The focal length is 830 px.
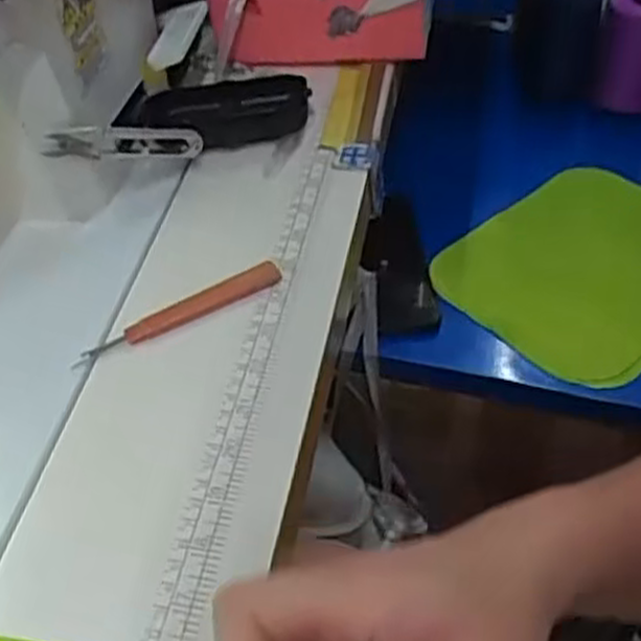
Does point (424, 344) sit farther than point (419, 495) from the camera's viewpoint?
No

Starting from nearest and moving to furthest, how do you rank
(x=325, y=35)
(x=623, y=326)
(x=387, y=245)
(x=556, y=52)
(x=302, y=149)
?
(x=302, y=149)
(x=325, y=35)
(x=623, y=326)
(x=387, y=245)
(x=556, y=52)

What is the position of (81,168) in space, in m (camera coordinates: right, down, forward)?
(-0.146, -0.093, 0.504)

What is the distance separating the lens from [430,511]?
734 millimetres

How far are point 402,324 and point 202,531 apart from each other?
0.316m

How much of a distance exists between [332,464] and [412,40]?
33.0 centimetres

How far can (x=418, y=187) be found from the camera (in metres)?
0.796

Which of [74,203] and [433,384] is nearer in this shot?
[74,203]

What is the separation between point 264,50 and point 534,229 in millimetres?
277

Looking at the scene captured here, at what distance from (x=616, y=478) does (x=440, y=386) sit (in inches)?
11.66

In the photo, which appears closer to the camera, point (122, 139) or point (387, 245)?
point (122, 139)

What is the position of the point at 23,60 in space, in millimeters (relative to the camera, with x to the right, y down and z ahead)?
(-156, -137, 431)

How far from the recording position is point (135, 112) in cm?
56.0

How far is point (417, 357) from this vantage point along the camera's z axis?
0.643 metres

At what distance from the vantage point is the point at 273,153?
21.97 inches

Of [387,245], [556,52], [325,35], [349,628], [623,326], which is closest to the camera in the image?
[349,628]

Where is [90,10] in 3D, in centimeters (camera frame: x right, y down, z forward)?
(-13.6, -18.3, 48.5)

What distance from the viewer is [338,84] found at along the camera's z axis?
0.647 meters

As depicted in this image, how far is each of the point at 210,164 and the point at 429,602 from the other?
390 millimetres

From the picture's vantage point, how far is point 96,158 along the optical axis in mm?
507

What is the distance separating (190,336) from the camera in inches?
17.92

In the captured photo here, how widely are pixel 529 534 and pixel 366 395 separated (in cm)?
37.6

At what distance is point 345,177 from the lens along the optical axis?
547 millimetres
